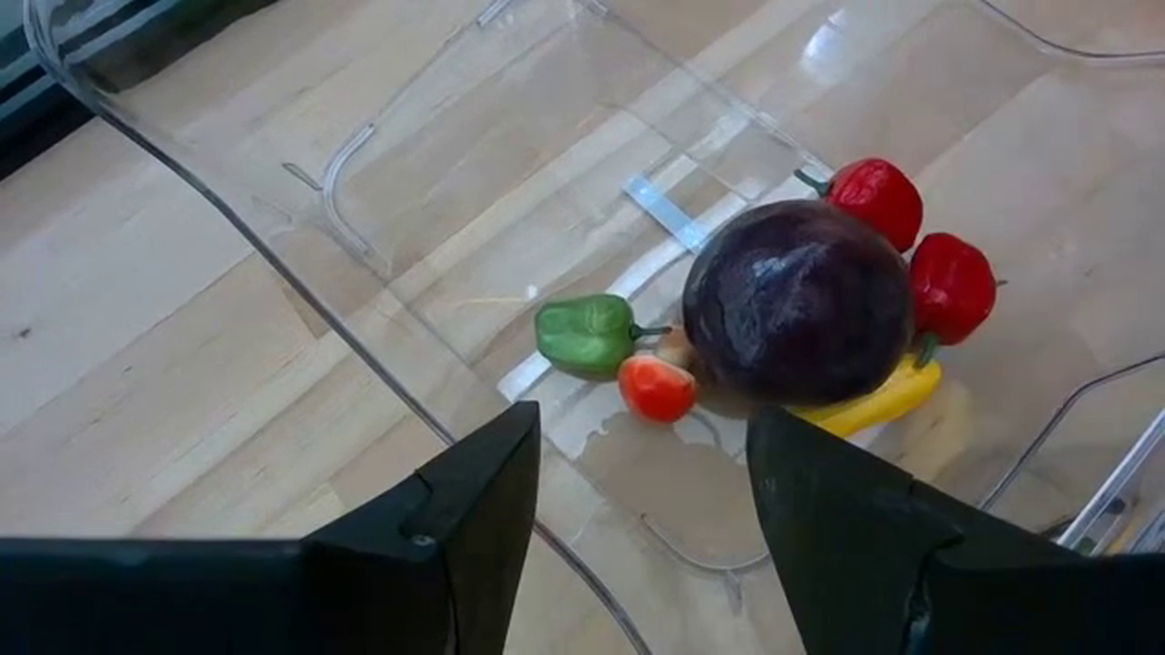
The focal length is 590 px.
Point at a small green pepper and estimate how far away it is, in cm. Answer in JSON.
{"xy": [587, 335], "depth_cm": 19.9}
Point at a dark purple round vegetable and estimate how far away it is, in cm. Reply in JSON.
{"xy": [798, 302], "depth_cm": 16.4}
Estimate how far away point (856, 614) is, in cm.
6.8
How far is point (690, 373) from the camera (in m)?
0.195
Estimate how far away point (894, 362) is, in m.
0.168
